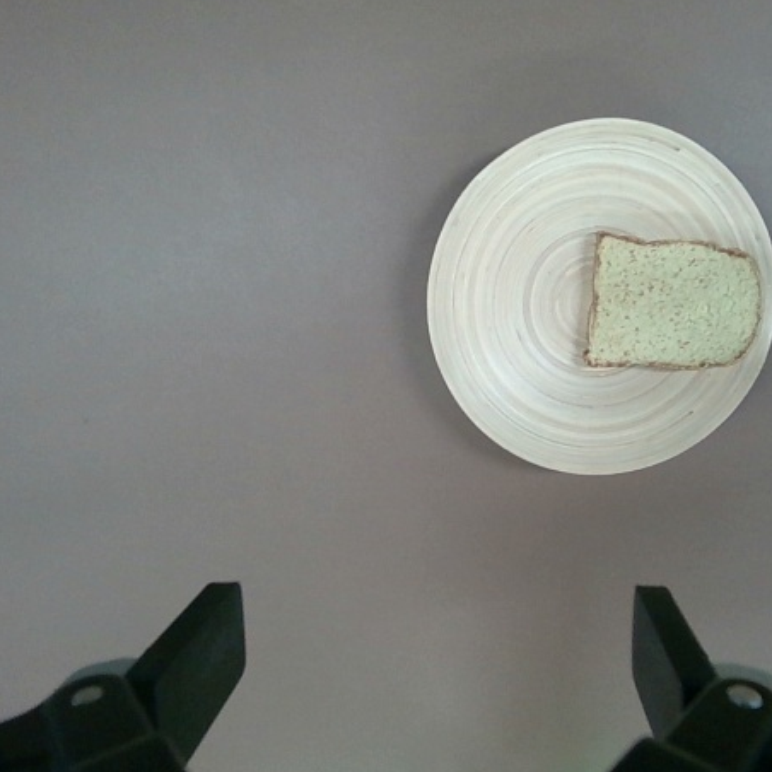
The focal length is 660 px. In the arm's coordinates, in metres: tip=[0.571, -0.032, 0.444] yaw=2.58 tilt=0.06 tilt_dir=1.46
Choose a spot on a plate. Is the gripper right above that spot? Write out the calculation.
Plate: pixel (509, 299)
Where the gripper would land: (456, 378)
Gap right in the image ≈ 0.047 m
Gap up in the image ≈ 0.068 m
Image right, in the arm's axes = (cos(yaw), sin(yaw)) = (cos(2.58), sin(2.58)) = (-0.846, 0.533)
Image up, in the arm's axes = (-sin(yaw), cos(yaw)) = (-0.533, -0.846)
Move = gap right * image right + gap up * image up = 0.047 * (-0.846, 0.533) + 0.068 * (-0.533, -0.846) = (-0.076, -0.032) m
Goal = tip + move = (0.571, -0.032) + (-0.076, -0.032) = (0.495, -0.064) m
Length of the move = sqrt((-0.076)^2 + (-0.032)^2) = 0.082 m
Lined up (within 0.02 m)? 0.082 >= 0.02, so no
